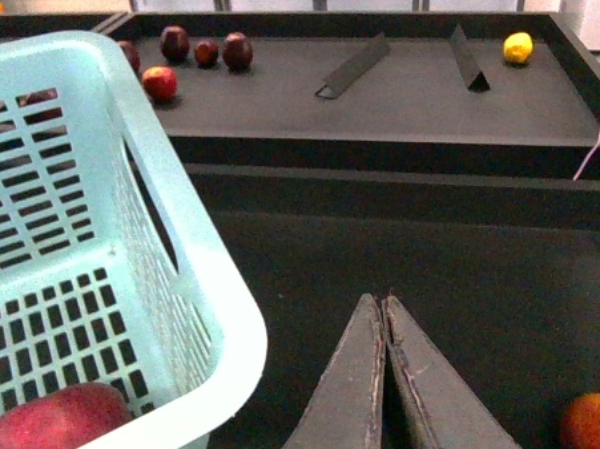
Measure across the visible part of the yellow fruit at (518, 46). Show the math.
Real size ≈ 8.1 cm
Endpoints: (518, 32), (518, 67)
Apparent size = 67 - 32 = 35 px
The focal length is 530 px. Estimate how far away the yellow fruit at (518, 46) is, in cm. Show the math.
Distance from the camera = focal length · real size / apparent size = 530 · 8.1 / 35 = 122.7 cm
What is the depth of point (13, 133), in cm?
36.4
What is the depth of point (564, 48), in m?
1.262
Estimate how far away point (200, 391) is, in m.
0.195
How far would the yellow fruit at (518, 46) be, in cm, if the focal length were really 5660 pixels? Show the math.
Distance from the camera = focal length · real size / apparent size = 5660 · 8.1 / 35 = 1309.9 cm
